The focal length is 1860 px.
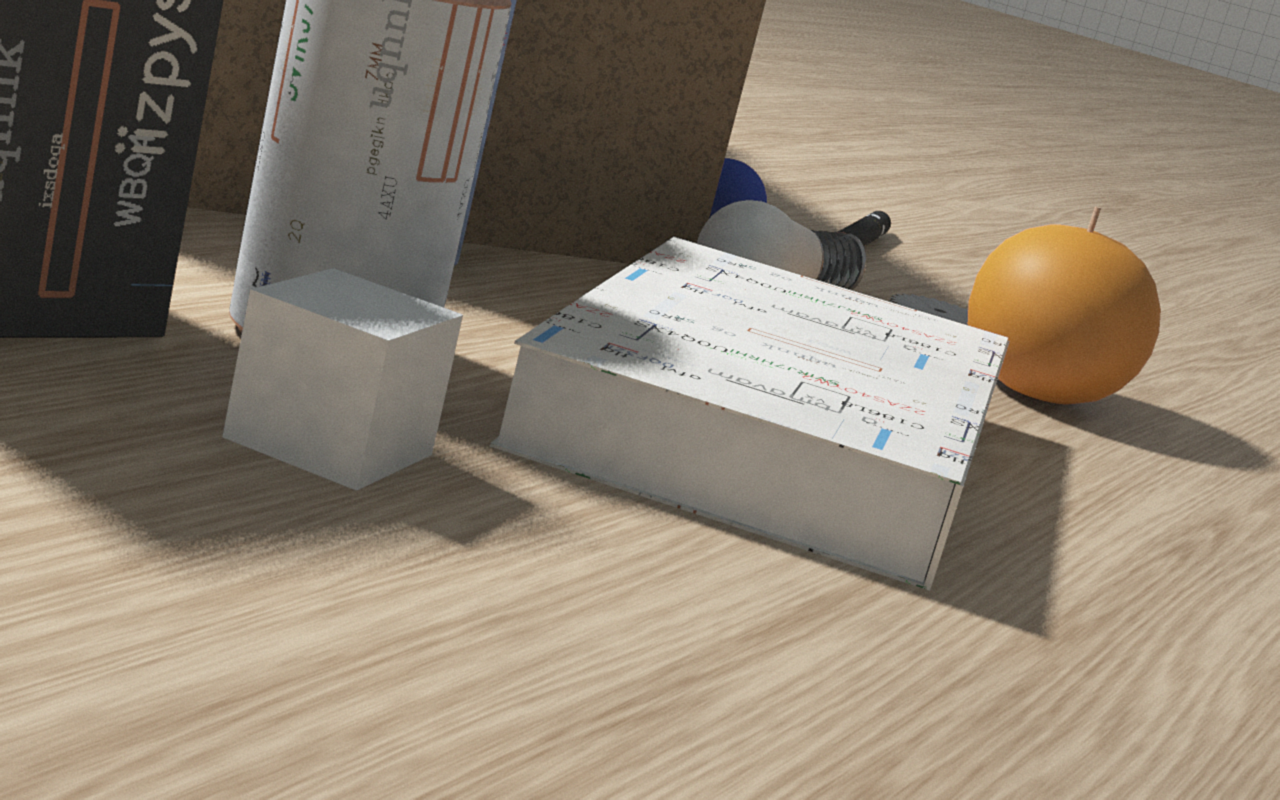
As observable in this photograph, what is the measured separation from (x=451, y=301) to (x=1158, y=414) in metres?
0.304

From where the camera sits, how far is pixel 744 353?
58.1 cm

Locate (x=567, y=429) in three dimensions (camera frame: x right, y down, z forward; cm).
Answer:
(-2.1, 0.9, 53.8)

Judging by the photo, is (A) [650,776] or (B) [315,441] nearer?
(A) [650,776]

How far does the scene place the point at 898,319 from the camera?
67.6 cm

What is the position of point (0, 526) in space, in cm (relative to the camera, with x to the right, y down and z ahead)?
(-14.3, 2.8, 41.6)

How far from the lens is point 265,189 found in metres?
0.563

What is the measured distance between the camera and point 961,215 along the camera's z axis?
1.128 m

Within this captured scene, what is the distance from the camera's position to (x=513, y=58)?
743 mm

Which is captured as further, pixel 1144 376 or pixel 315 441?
pixel 1144 376

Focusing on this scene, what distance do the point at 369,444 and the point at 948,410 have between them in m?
0.189

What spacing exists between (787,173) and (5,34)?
0.675 m

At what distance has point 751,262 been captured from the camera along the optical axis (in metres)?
0.706

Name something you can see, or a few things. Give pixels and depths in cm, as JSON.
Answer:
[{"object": "book", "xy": [762, 404], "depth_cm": 53.3}]

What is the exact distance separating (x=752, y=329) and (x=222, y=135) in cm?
23.0

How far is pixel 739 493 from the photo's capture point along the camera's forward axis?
52.9cm

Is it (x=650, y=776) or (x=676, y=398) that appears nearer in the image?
(x=650, y=776)

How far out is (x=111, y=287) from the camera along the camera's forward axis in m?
0.544
